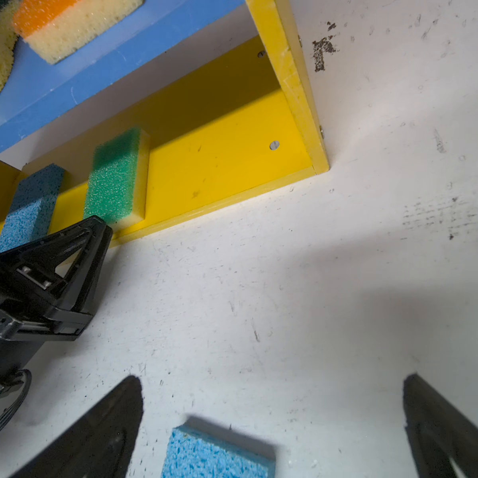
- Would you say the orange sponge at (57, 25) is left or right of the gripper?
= left
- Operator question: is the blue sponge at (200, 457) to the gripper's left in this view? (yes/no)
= yes
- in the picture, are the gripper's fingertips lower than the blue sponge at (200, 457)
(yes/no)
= no
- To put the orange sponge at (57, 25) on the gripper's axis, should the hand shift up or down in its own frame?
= up
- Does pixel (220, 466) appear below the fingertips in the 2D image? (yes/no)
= yes
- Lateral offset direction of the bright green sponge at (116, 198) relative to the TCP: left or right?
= left
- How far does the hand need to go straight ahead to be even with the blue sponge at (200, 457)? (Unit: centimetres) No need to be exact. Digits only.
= 3
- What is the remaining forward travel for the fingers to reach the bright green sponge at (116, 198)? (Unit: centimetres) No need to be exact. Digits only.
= 21
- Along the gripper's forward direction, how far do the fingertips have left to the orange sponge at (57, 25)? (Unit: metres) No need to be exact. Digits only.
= 0.11
